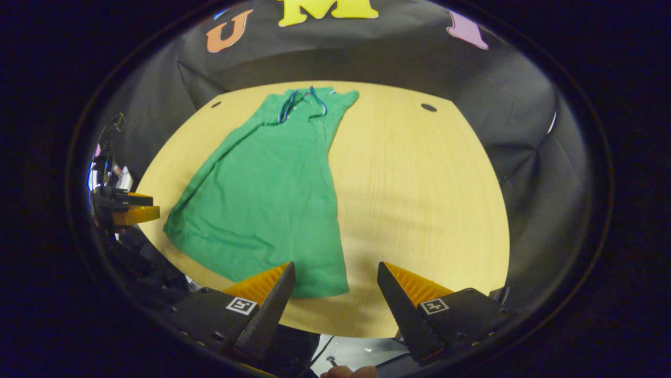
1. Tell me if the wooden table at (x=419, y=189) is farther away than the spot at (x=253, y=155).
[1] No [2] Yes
[1] No
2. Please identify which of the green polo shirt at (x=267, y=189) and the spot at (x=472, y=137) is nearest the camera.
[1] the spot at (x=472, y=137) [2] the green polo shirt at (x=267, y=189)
[2] the green polo shirt at (x=267, y=189)
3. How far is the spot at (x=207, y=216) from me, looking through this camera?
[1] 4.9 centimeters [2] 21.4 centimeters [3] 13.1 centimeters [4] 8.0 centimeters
[2] 21.4 centimeters
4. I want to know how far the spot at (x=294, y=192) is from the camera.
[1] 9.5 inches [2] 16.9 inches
[1] 9.5 inches
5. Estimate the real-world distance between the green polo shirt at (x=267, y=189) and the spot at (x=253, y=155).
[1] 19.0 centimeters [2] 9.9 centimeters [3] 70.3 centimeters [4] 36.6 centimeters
[2] 9.9 centimeters
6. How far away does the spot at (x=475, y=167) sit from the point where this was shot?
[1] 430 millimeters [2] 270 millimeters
[2] 270 millimeters
